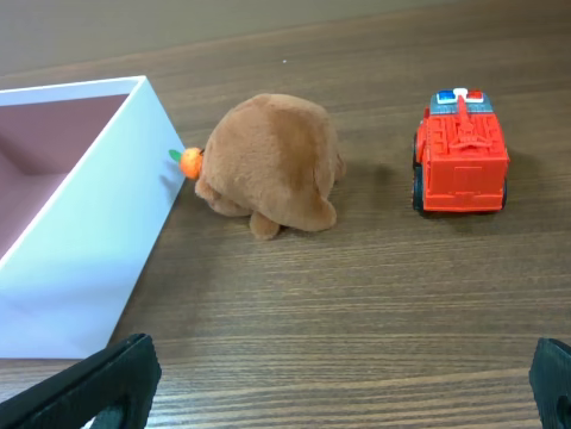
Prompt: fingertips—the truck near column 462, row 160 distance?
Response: 167 mm.

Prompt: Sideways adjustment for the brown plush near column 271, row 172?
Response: Left: 49 mm.

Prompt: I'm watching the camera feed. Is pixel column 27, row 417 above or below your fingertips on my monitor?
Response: Below.

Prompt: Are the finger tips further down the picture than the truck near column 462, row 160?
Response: Yes.

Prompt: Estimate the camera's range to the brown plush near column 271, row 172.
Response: 255 mm.

